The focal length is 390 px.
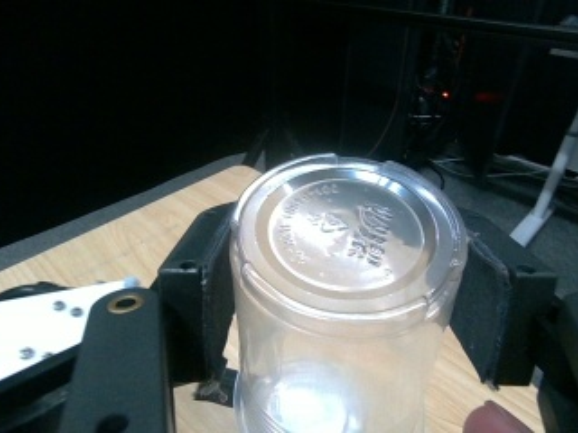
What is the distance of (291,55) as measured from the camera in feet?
5.02

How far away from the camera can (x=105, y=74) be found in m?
0.99

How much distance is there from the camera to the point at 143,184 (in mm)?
1224

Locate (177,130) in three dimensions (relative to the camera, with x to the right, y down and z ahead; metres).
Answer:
(-0.352, -0.273, 1.257)

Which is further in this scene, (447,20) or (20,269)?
(447,20)

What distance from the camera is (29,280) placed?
1.571 ft

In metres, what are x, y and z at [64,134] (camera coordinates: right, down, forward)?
(-0.548, -0.201, 0.966)

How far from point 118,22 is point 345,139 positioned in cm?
94.6

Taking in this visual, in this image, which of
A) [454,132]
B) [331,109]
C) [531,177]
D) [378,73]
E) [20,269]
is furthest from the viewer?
[454,132]

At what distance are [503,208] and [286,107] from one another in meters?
1.02

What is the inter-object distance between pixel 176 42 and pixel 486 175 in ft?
4.81

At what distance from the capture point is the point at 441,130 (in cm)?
192.1

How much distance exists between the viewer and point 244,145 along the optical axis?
62.33 inches

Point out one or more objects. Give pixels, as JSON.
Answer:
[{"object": "top cup", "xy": [349, 224]}]

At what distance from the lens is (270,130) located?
65.38 inches

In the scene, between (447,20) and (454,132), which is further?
(454,132)

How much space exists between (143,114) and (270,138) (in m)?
0.65

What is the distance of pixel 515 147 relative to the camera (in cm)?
194.3
